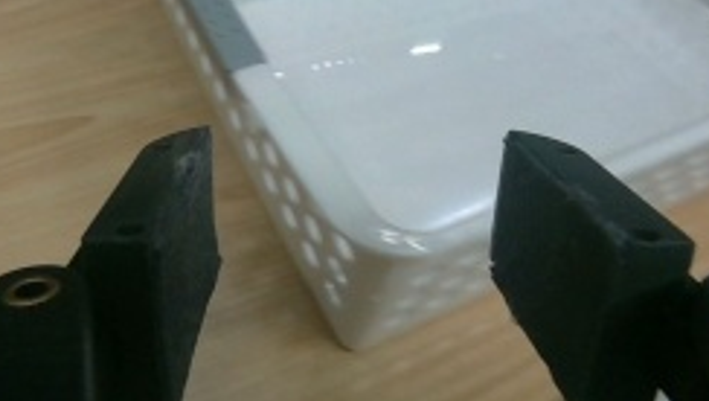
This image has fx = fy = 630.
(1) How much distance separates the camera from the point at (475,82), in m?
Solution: Approximately 0.285 metres.
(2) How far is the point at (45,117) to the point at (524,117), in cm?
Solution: Around 19.9 centimetres, point to point.
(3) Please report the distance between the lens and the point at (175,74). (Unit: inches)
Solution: It's about 10.3 inches away.
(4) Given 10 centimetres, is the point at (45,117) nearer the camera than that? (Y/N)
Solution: N
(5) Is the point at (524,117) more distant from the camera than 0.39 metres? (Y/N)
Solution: N
